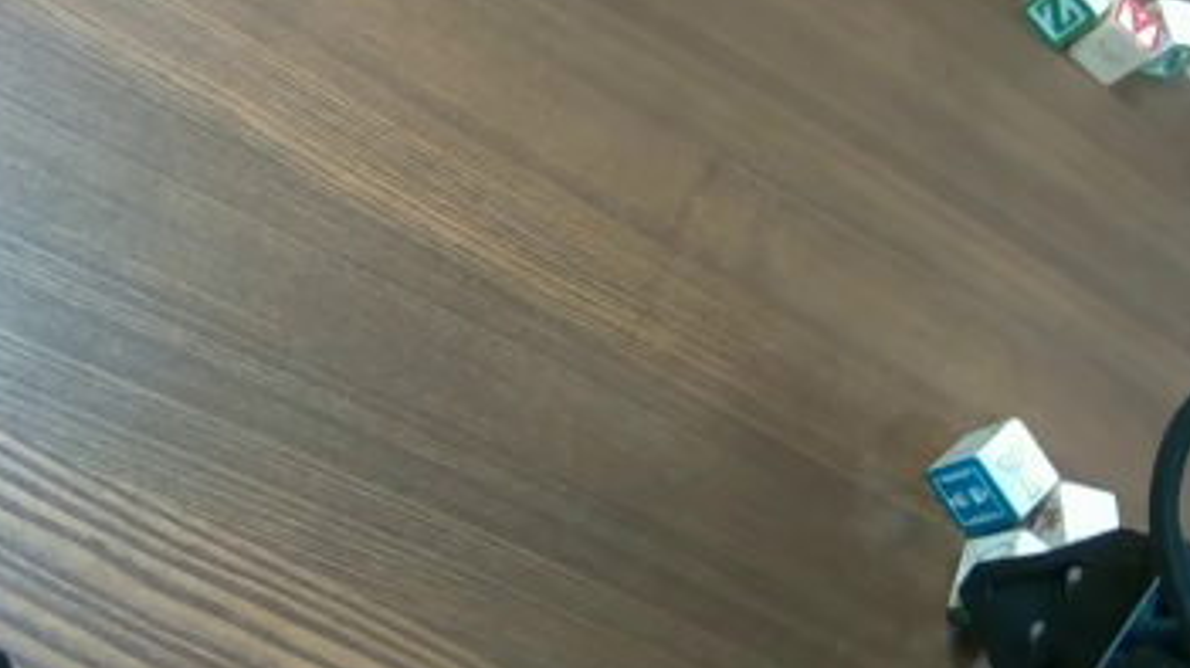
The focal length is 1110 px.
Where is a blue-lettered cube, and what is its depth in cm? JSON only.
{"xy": [991, 476], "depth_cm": 40.4}
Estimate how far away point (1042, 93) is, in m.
0.55
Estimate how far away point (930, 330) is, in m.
0.46
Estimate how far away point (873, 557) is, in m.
0.40
